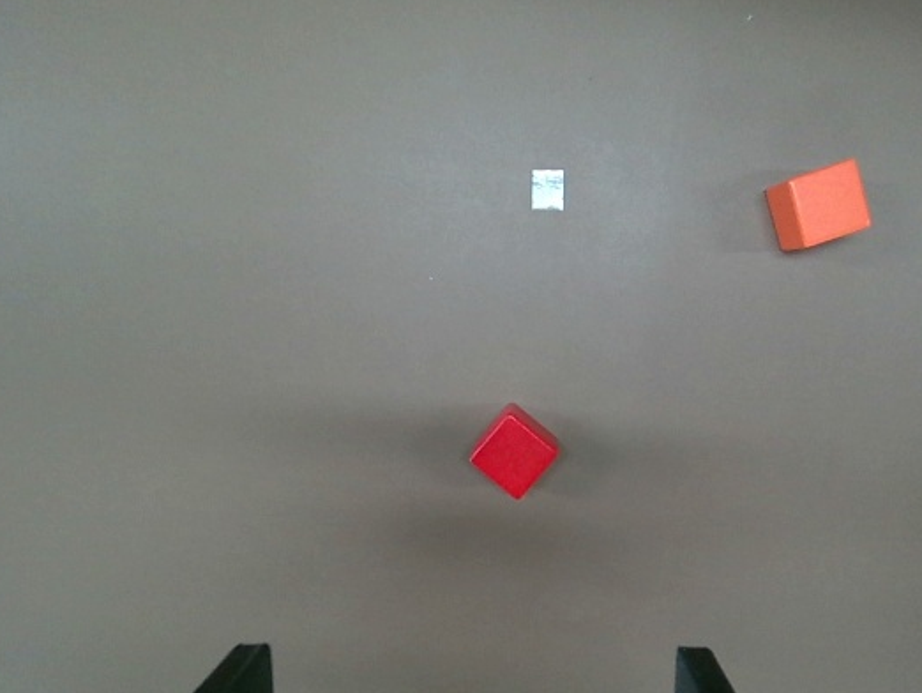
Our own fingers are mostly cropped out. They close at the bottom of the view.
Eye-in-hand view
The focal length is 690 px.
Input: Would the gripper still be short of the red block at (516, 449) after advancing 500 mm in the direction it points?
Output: no
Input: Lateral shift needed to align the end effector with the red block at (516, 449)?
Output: 8 mm right
